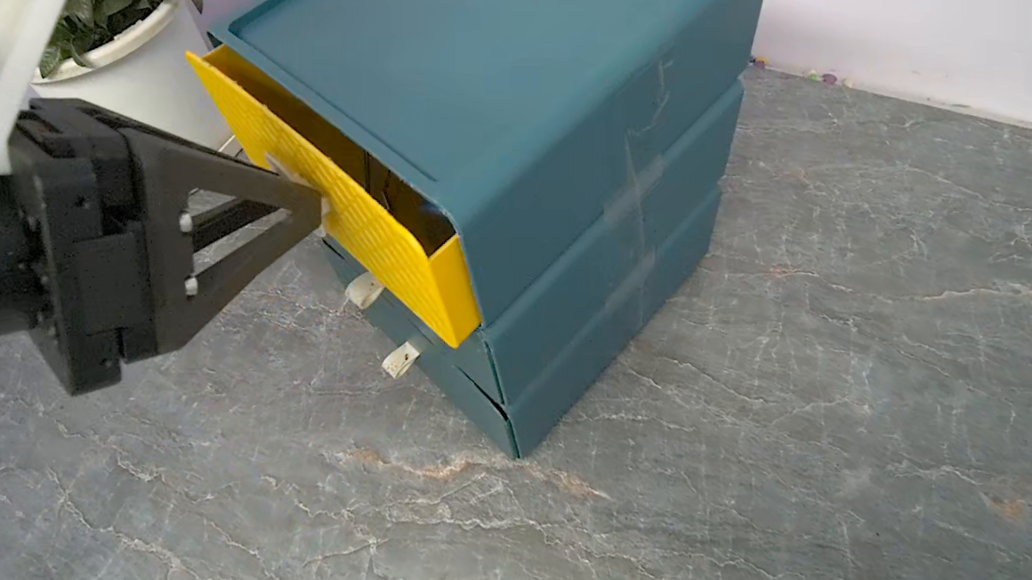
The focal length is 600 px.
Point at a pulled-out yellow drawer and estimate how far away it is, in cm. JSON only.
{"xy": [290, 140], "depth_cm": 24.4}
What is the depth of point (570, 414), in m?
0.40
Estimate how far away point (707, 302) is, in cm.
43.2
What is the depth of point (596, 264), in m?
0.30
